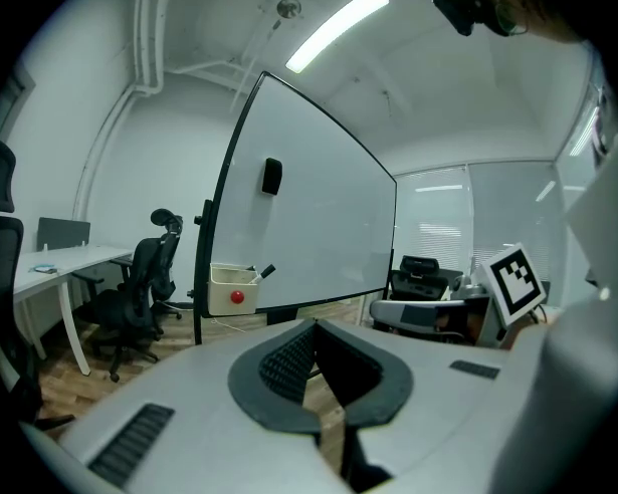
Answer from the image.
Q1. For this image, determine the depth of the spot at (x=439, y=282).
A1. 3.3 ft

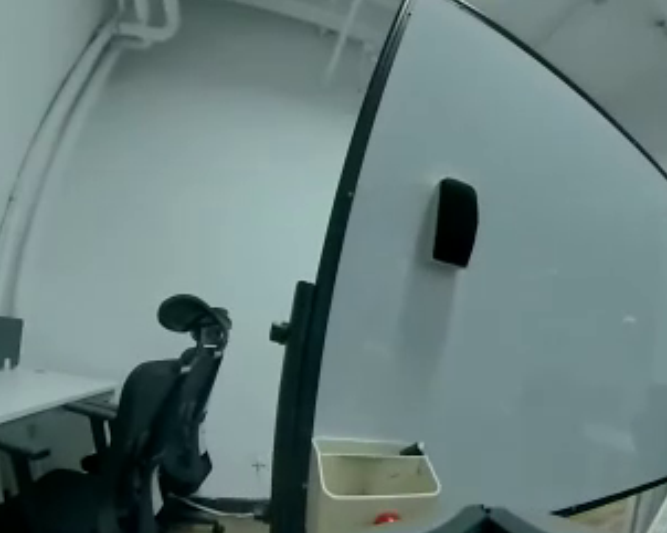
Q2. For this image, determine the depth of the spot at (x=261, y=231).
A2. 7.5 ft

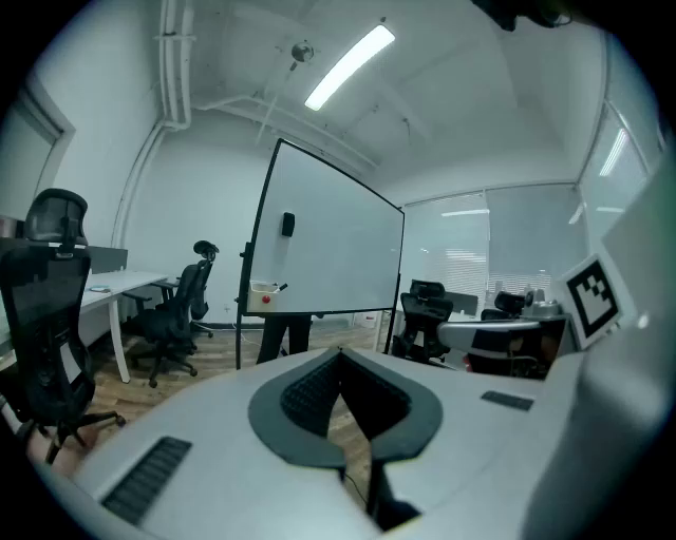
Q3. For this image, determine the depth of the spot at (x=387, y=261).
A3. 4.2 ft

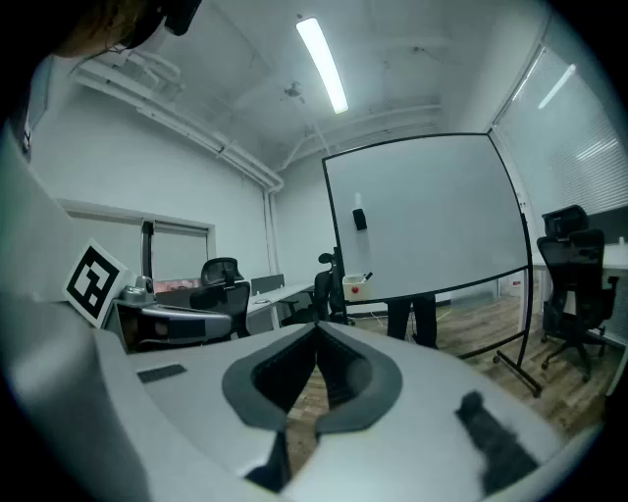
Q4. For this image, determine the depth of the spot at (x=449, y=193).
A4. 2.0 ft

